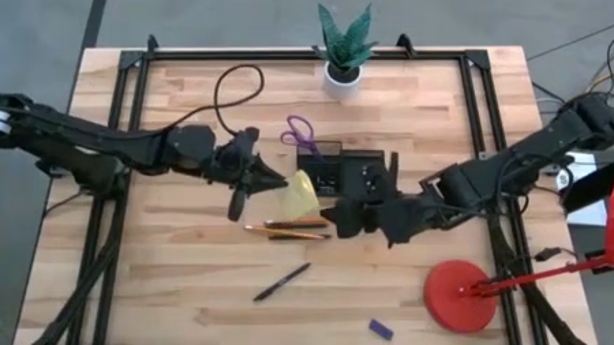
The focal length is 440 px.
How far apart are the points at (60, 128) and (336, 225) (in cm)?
46.3
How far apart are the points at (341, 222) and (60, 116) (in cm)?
47.8
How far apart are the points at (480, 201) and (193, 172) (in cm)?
47.4
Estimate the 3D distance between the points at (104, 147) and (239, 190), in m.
0.23
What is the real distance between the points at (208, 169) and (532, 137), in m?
0.53
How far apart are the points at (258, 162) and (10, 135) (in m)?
0.40
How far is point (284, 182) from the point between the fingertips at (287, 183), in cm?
1.0
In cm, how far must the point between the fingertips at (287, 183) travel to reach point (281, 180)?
1.5
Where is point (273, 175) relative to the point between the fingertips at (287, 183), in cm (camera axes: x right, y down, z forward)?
-2.5, -1.7, -1.0
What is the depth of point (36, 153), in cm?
78.2
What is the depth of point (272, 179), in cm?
80.4
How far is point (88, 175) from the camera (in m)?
0.88
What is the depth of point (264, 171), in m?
0.81
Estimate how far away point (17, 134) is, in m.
0.68
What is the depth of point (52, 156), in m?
0.80
